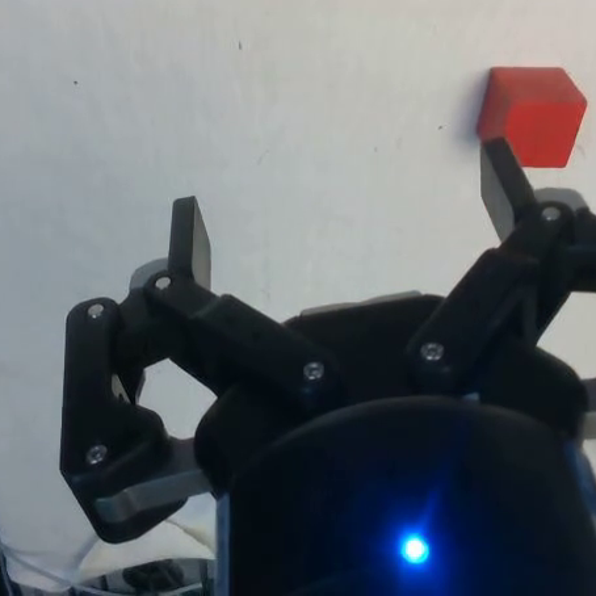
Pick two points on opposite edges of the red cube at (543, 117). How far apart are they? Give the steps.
True size ≈ 6.5 cm
Edge pixels: (483, 103), (580, 126)
Apparent size = √((580 - 483)² + (126 - 103)²) = 100 px
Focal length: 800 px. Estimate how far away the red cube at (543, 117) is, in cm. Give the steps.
Depth = focal length · true size / apparent size = 800 · 6.5 / 100 = 52.0 cm
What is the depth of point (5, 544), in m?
0.894
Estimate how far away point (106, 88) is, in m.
0.543
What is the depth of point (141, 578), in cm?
94.6
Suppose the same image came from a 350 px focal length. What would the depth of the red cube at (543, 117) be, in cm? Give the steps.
Depth = focal length · true size / apparent size = 350 · 6.5 / 100 = 22.8 cm
